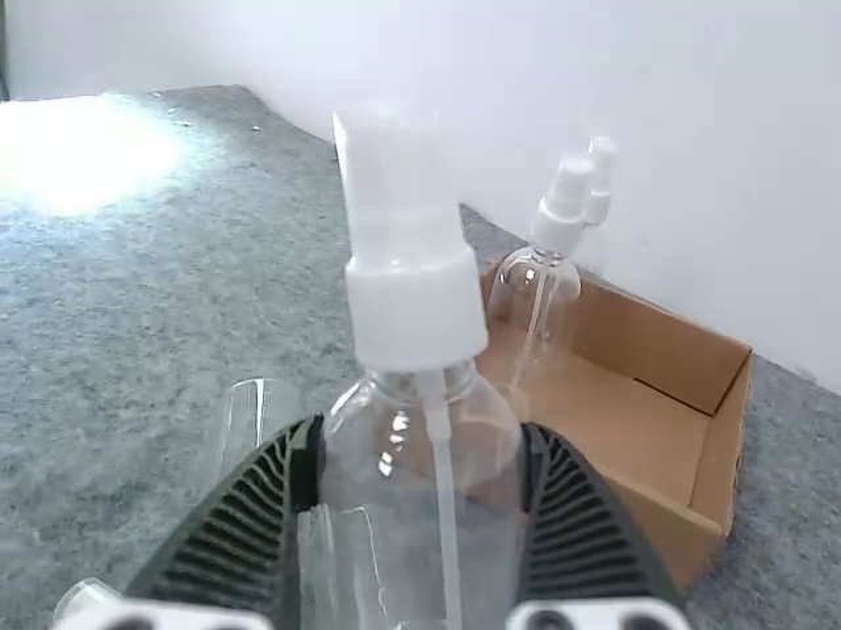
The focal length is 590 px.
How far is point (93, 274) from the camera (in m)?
0.376
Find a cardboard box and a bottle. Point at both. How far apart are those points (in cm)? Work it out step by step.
Cardboard box: at (647, 394), depth ≈ 37.6 cm
Bottle: at (535, 289), depth ≈ 28.8 cm
Difference across the image ≈ 10.6 cm
Depth difference = 37.6 - 28.8 = 8.8 cm
Distance = √(difference across the image² + depth difference²) = √(10.6² + 8.8²) = 13.8 cm
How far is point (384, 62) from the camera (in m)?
0.572
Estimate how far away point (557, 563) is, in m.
0.089
